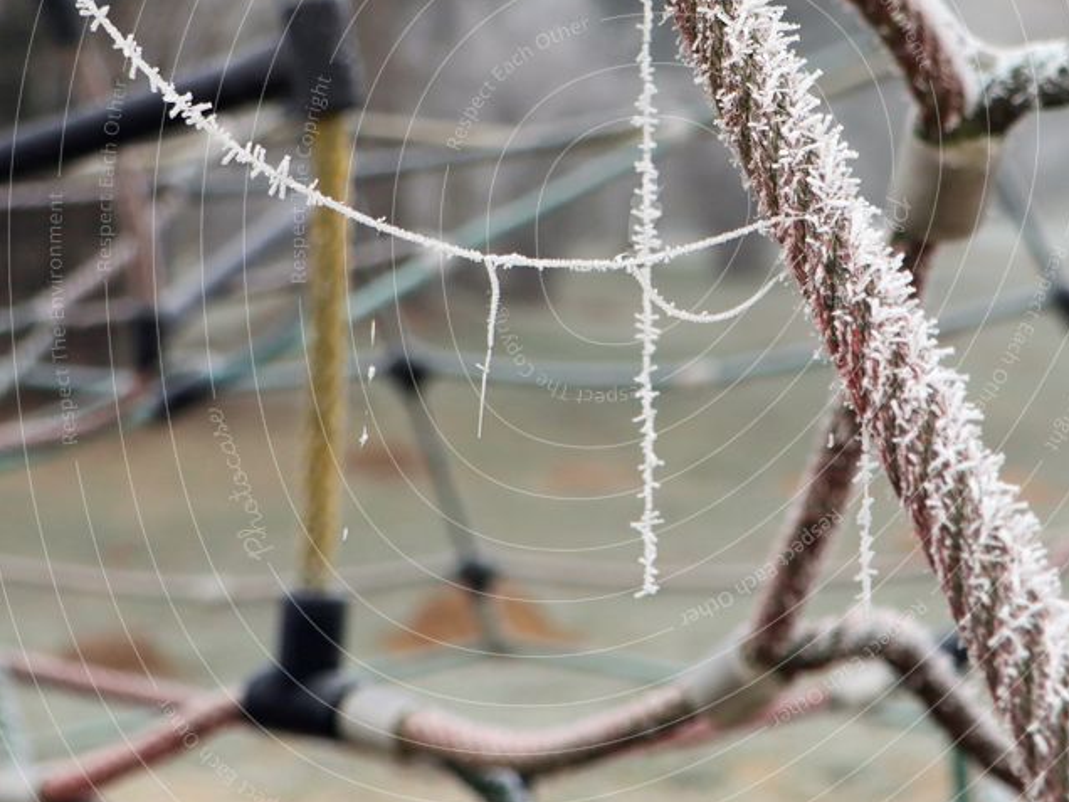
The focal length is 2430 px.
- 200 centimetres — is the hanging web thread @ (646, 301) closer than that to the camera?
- yes
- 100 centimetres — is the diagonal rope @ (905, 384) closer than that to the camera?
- yes
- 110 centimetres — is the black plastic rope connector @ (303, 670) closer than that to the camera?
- yes
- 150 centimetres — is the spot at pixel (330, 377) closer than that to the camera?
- yes
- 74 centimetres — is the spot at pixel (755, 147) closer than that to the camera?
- yes
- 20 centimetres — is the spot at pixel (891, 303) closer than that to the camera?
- no
